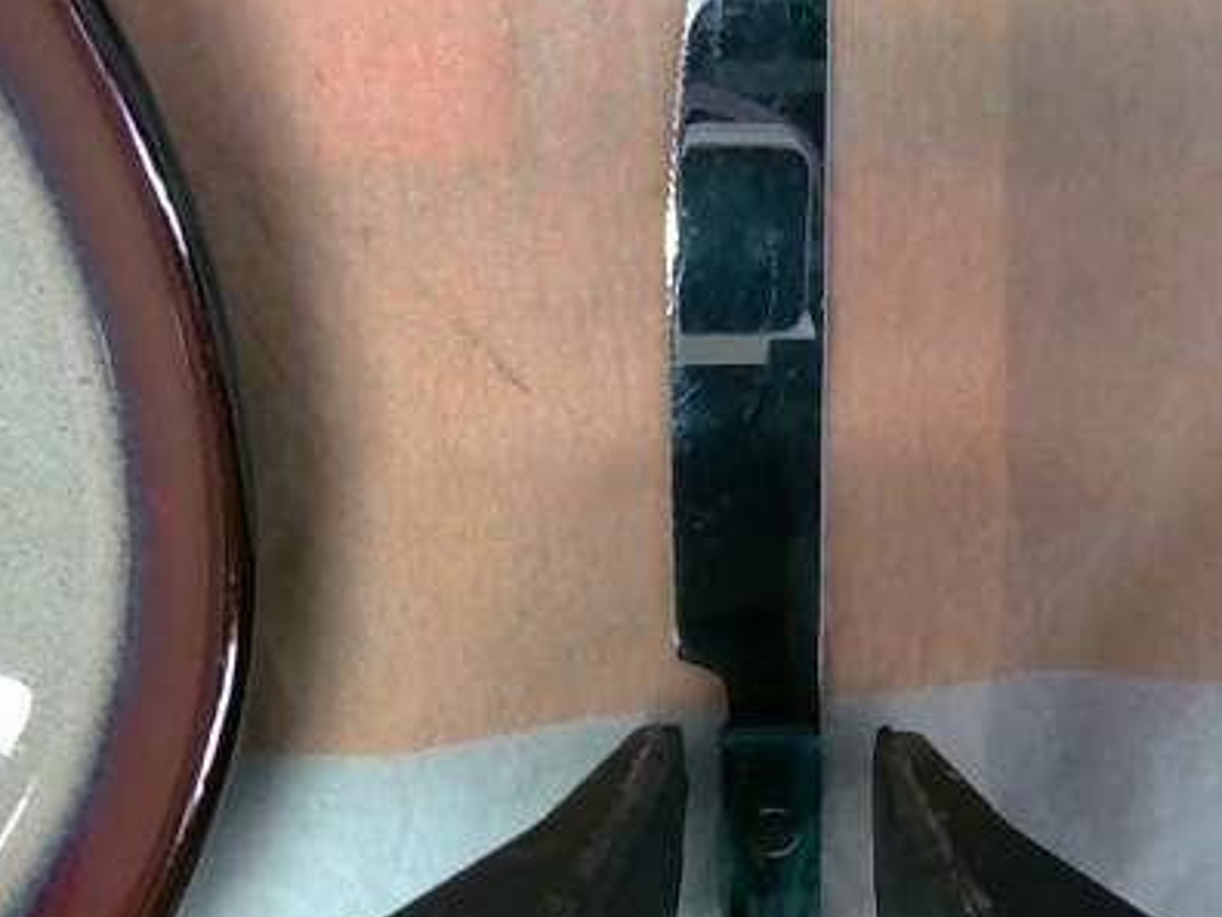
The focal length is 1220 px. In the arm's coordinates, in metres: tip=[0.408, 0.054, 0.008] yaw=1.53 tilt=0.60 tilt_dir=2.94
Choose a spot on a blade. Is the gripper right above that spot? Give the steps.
Blade: pixel (754, 402)
Where the gripper would land: (773, 752)
Gap right in the picture ≈ -0.002 m
Gap up in the picture ≈ 0.043 m
Picture right, in the arm's axes = (cos(yaw), sin(yaw)) = (cos(1.53), sin(1.53)) = (0.041, 0.999)
Picture up, in the arm's axes = (-sin(yaw), cos(yaw)) = (-0.999, 0.041)
Move = gap right * picture right + gap up * picture up = -0.002 * (0.041, 0.999) + 0.043 * (-0.999, 0.041) = (-0.043, 0.000) m
Target = tip + move = (0.408, 0.054) + (-0.043, 0.000) = (0.365, 0.054) m
Distance to move = sqrt((-0.043)^2 + 0.000^2) = 0.043 m
Lined up (within 0.02 m)? 0.043 >= 0.02, so no
